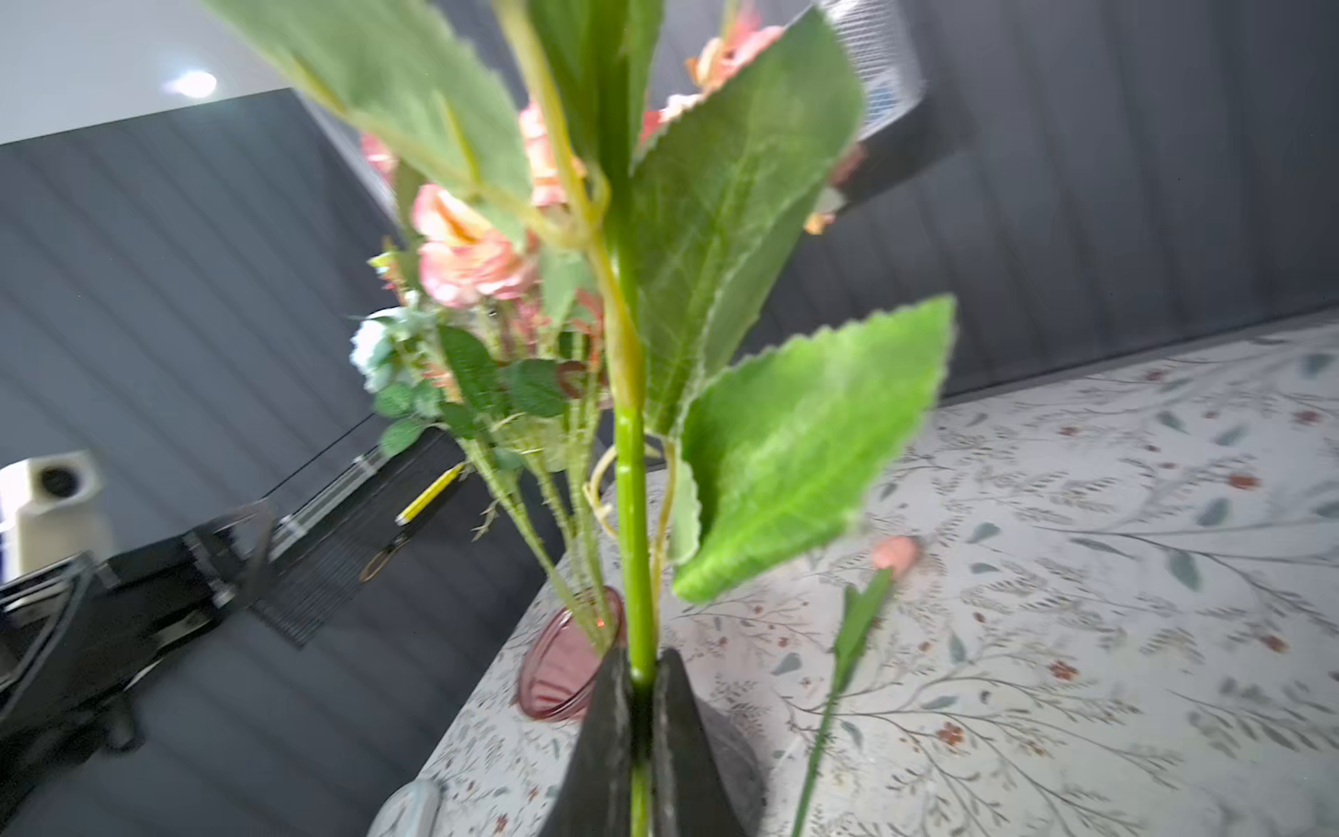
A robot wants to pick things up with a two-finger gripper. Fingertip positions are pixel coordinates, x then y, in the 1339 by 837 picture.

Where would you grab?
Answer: [[830, 646], [868, 663]]

